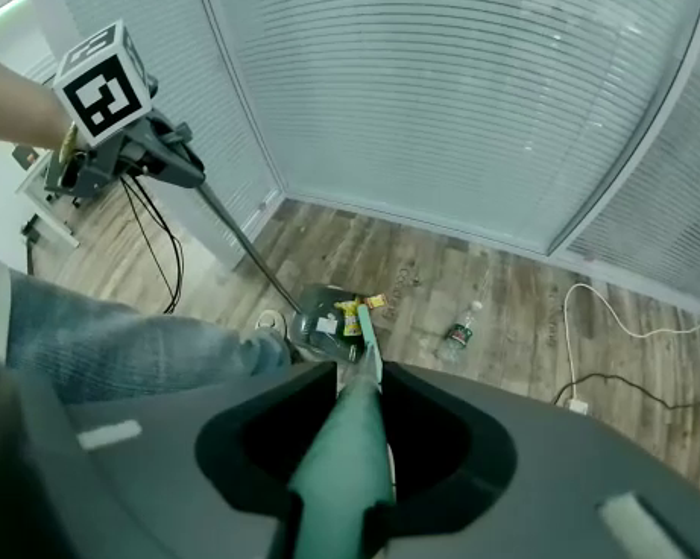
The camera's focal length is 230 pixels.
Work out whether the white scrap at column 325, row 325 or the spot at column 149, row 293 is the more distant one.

the spot at column 149, row 293

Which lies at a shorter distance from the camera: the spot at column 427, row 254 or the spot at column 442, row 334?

the spot at column 442, row 334

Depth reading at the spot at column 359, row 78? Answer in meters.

roughly 0.494m

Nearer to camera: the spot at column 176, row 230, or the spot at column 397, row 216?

the spot at column 397, row 216

